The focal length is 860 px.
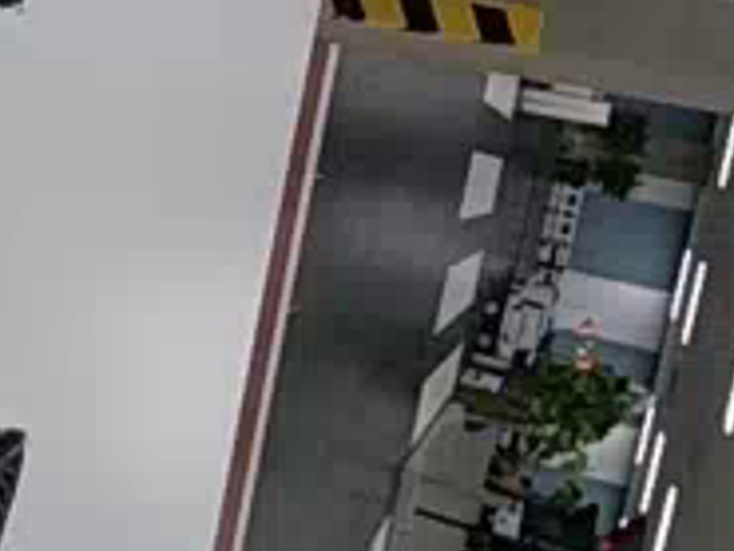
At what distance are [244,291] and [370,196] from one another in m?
3.652

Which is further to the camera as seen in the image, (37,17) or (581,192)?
(581,192)

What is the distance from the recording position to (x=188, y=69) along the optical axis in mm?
438

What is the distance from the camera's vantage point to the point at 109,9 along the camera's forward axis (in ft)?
1.199

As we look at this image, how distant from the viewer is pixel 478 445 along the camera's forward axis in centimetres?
947.7

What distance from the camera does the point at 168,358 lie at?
493 mm

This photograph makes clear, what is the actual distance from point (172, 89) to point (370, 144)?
11.857ft

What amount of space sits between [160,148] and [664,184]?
13.920m

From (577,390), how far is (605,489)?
4241 millimetres

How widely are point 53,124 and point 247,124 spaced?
0.182 m

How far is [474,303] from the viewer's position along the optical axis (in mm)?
8576

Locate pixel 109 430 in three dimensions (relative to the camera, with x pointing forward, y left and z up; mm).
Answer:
(453, 134, -80)

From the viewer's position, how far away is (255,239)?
568 millimetres

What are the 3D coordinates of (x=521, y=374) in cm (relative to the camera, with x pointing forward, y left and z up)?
(946.1, -168.2, -106.5)

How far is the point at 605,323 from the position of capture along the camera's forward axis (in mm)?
13930

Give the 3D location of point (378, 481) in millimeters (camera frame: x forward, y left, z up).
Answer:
(6006, -81, -1404)

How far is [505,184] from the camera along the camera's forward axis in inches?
358.06

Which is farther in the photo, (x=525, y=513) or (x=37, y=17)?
(x=525, y=513)

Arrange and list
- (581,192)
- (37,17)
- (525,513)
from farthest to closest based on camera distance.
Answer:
(581,192) > (525,513) > (37,17)

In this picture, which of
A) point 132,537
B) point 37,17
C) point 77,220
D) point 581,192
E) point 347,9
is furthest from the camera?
point 581,192

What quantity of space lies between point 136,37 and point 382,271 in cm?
439.4

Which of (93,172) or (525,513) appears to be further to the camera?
(525,513)

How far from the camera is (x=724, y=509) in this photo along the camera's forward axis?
7.829 meters
